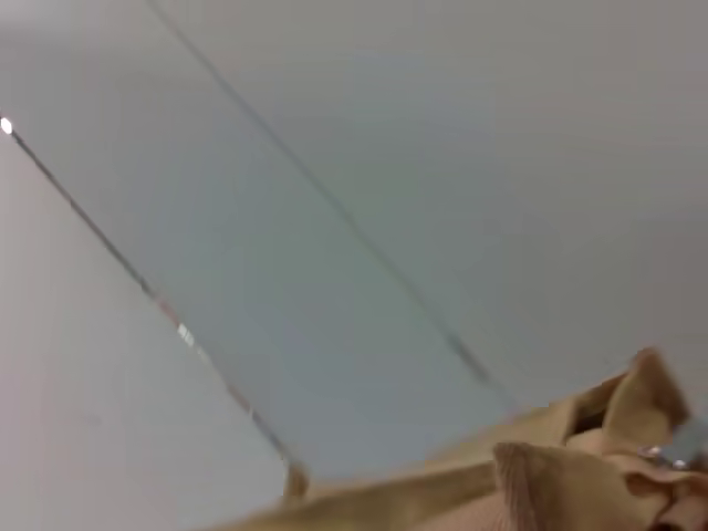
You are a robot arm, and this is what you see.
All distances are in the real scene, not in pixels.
The straight-line distance between the point at (92, 496) and the point at (509, 216) is 56.2 cm.
Looking at the point at (131, 404) and the point at (524, 262), the camera sits closer to the point at (524, 262).
The direct distance between the point at (70, 339) and the point at (131, 404) works out to 10.9 cm.
The point at (509, 216) lies at roughly 51.3 cm from the camera.
